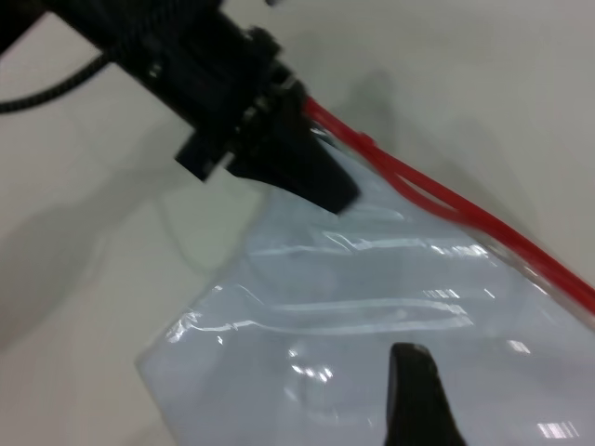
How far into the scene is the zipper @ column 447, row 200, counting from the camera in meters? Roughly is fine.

0.33

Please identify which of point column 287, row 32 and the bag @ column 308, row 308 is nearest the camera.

bag @ column 308, row 308

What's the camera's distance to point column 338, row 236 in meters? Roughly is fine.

0.36

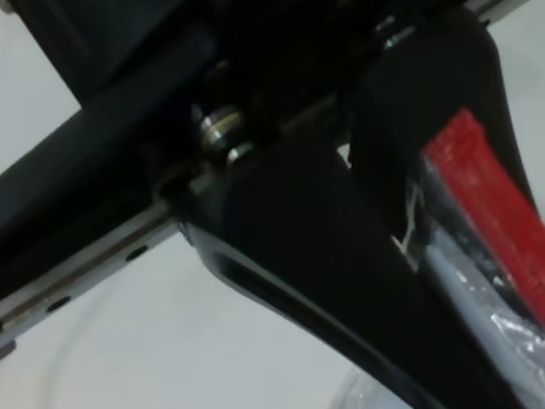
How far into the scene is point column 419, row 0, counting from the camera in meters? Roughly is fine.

0.13

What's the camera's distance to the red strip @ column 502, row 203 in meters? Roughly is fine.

0.11

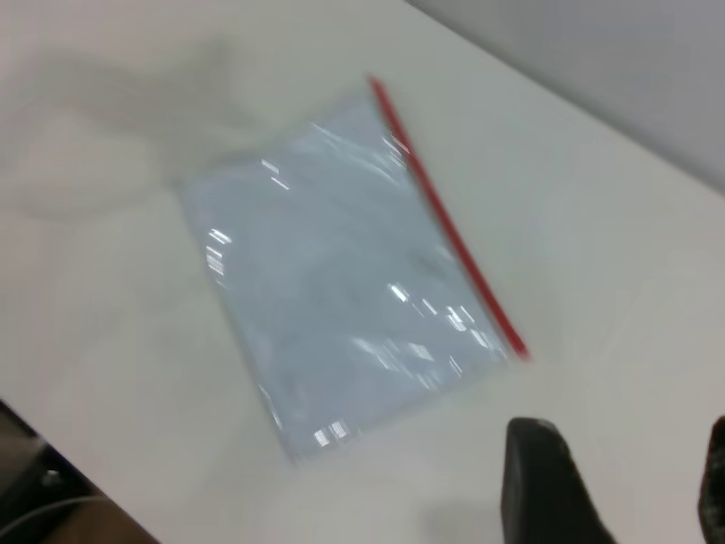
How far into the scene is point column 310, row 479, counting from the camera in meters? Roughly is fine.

0.60

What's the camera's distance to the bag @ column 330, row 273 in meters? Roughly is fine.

0.66

